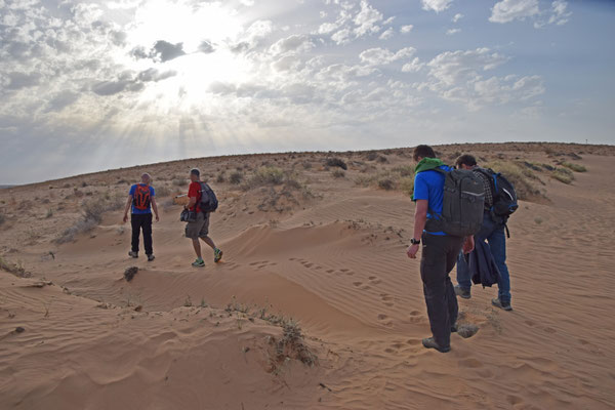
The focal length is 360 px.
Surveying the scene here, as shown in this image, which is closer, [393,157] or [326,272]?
[326,272]

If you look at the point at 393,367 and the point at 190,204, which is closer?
the point at 393,367

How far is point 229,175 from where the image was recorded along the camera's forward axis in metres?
22.4

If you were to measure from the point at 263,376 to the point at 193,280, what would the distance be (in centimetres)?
453

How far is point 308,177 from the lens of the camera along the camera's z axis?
60.1 ft

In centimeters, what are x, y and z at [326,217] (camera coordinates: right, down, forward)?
(58, 39, 1112)

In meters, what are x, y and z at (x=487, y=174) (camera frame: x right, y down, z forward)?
(2.32, -0.39, 4.70)

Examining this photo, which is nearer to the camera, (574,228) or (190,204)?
(190,204)

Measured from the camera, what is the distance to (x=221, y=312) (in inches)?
167

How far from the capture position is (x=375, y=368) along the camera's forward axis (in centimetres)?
362

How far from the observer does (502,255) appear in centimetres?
485

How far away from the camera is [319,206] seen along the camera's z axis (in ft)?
40.6

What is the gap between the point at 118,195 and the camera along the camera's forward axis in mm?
18484

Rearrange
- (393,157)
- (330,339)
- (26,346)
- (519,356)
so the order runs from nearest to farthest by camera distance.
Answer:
(26,346) → (519,356) → (330,339) → (393,157)

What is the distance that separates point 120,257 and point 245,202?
15.2 ft

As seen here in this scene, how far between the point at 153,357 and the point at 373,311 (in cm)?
317

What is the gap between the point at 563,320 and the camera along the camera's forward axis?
4855 millimetres

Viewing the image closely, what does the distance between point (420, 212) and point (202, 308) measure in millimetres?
2768

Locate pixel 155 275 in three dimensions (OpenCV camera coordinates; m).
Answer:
(-3.19, 1.47, 7.64)

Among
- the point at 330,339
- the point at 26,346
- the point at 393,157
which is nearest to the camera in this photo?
the point at 26,346

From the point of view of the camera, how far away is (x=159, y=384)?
301 cm

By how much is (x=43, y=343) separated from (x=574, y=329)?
5.91 meters

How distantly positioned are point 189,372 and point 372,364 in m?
1.79
